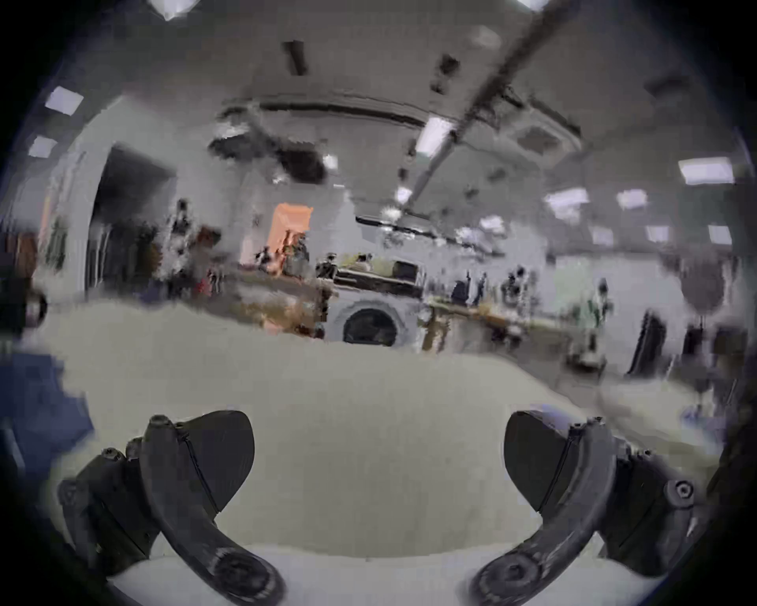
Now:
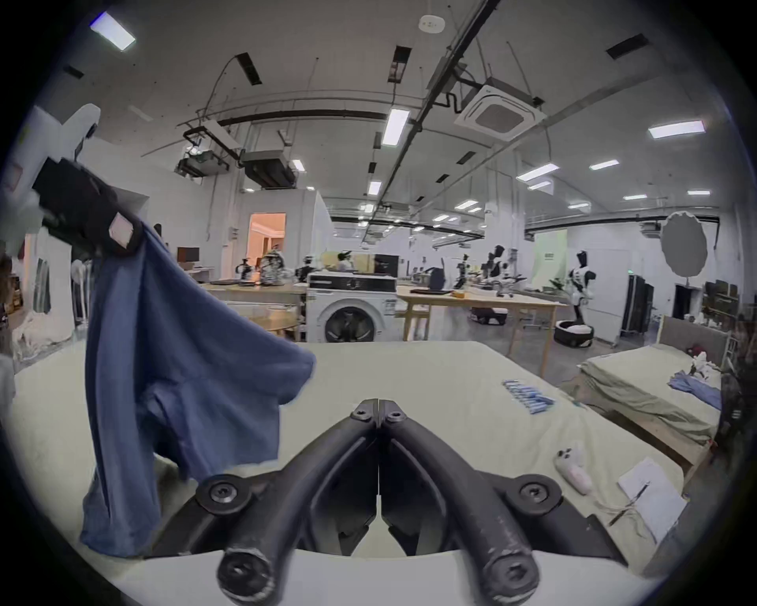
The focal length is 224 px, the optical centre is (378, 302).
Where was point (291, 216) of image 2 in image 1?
[317, 211]
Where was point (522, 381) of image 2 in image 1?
[546, 404]
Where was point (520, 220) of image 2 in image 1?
[543, 243]
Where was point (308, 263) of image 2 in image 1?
[330, 259]
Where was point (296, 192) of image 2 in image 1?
[324, 188]
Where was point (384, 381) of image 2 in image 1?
[412, 390]
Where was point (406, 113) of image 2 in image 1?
[445, 123]
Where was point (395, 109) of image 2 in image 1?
[433, 118]
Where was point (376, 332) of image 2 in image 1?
[397, 338]
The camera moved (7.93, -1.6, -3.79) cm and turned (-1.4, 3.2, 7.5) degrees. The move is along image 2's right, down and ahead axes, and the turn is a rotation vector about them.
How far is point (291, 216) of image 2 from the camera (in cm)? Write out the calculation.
Same point in image 1: (317, 211)
Lens distortion: too large to triangulate
Depth ≈ 587.4 cm
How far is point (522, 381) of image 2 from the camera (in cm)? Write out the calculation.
Same point in image 1: (546, 404)
Lens distortion: too large to triangulate
Depth ≈ 65.8 cm
